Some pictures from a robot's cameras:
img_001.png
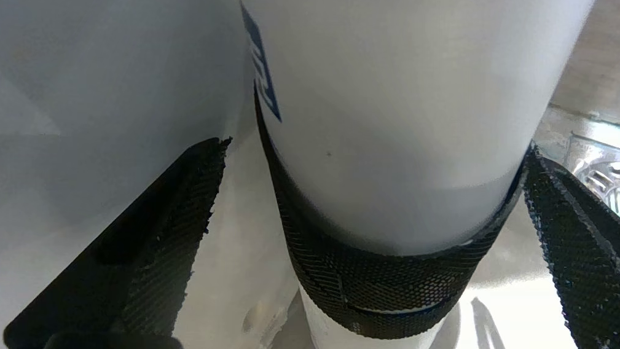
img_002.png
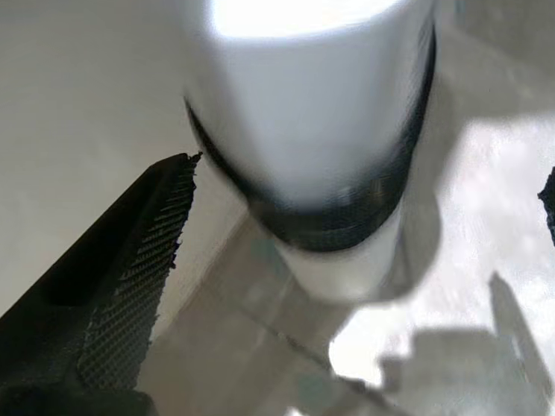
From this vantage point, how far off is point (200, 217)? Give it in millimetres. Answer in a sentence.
Measured from the camera, point (200, 217) is 284 mm away.

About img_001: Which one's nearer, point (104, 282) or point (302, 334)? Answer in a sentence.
When point (104, 282) and point (302, 334) are compared by distance to the camera, the closer is point (104, 282).

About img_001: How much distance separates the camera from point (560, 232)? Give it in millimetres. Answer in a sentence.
Seen from the camera, point (560, 232) lies at a depth of 94 mm.

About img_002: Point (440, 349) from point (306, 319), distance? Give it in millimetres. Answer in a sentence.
The vector from point (440, 349) to point (306, 319) has a length of 72 mm.

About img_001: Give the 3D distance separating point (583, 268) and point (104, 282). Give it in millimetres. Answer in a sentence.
The real-world distance between point (583, 268) and point (104, 282) is approximately 99 mm.

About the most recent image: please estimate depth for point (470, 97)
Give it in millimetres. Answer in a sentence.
The estimated depth of point (470, 97) from the camera is 278 mm.

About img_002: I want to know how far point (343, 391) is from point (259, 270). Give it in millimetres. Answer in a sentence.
The estimated distance from point (259, 270) to point (343, 391) is 78 mm.

